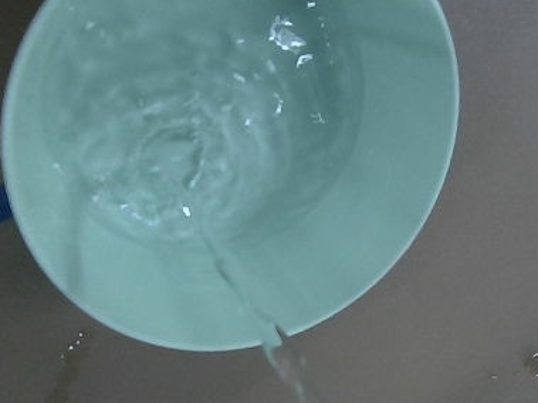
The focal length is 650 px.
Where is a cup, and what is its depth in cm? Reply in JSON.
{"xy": [236, 83], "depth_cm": 21.5}
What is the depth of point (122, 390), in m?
0.249
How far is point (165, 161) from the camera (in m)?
0.214
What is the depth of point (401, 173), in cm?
21.6
